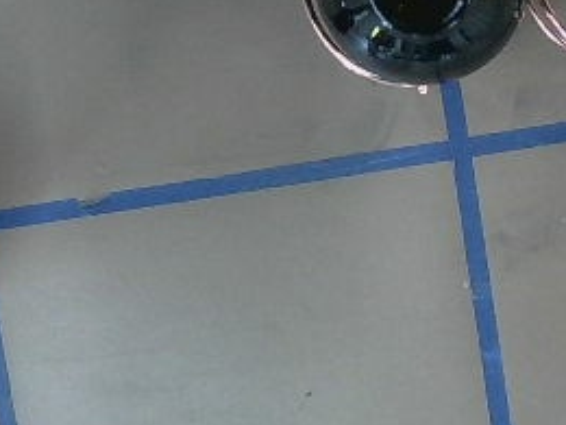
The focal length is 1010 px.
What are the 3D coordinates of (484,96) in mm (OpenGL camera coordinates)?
(97, 55, -480)

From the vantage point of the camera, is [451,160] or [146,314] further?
[146,314]

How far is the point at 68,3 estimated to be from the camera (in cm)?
50.6

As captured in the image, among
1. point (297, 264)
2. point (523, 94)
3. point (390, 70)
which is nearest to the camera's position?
point (390, 70)

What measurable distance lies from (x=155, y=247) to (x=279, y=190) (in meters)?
0.07

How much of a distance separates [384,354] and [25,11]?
0.24 m

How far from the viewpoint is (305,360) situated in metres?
0.51

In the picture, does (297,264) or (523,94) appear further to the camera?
(297,264)

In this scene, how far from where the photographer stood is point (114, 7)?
1.650ft

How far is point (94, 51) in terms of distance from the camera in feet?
1.67

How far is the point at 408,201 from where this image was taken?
1.619 ft

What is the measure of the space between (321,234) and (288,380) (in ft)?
0.25

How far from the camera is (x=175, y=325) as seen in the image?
0.52 m

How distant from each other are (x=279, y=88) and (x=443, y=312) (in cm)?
13.6

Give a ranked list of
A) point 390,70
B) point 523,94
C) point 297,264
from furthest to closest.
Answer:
point 297,264 → point 523,94 → point 390,70

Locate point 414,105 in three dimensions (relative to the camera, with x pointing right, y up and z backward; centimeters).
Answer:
(6.3, 5.1, -48.6)

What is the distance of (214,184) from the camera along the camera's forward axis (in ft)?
1.67

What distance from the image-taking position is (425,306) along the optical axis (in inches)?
19.68

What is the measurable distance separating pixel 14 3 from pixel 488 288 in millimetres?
270

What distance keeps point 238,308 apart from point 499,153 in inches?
5.90

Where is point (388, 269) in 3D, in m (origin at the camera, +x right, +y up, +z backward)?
(0.052, -0.028, -0.500)

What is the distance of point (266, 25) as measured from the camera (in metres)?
0.49

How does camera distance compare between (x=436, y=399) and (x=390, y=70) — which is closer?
(x=390, y=70)
